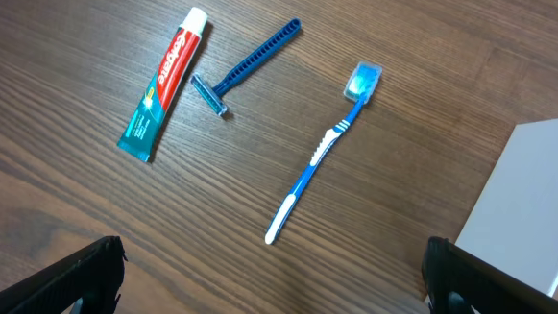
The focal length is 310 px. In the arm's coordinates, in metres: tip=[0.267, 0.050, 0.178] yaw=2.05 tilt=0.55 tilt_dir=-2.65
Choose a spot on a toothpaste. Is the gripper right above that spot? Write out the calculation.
Toothpaste: pixel (136, 141)
Going straight down, the gripper lands at: (275, 199)
Gap right in the image ~ -0.125 m
Gap up in the image ~ 0.052 m
Image right, in the arm's axes = (cos(yaw), sin(yaw)) = (cos(2.05), sin(2.05)) = (-0.461, 0.887)
Image up, in the arm's axes = (-sin(yaw), cos(yaw)) = (-0.887, -0.461)
Move = gap right * image right + gap up * image up = -0.125 * (-0.461, 0.887) + 0.052 * (-0.887, -0.461) = (0.012, -0.135) m
Goal = tip + move = (0.267, 0.050) + (0.012, -0.135) = (0.279, -0.085) m
Length of the move = sqrt(0.012**2 + (-0.135)**2) = 0.136 m
Lined up (within 0.02 m)? 0.136 >= 0.02, so no
